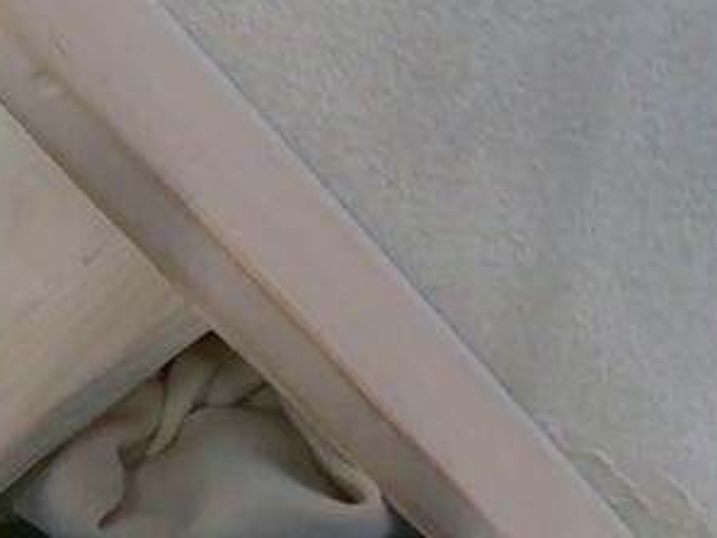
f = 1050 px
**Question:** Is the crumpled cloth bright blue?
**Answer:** No, it's beige or tan.

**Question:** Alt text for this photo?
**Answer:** Pale wooden pieces beside crumpled tan fabric

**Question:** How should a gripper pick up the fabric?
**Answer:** Pinch a raised fold gently and lift slowly, so it doesn't snag on the wood.

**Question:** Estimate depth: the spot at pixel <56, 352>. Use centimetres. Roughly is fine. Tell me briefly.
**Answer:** About 13 cm.

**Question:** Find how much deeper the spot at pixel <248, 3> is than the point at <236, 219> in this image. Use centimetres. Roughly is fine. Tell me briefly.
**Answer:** Estimated 4 cm.

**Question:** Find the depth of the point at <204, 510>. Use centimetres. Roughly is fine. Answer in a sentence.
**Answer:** The camera is 11 cm from the point at <204, 510>.

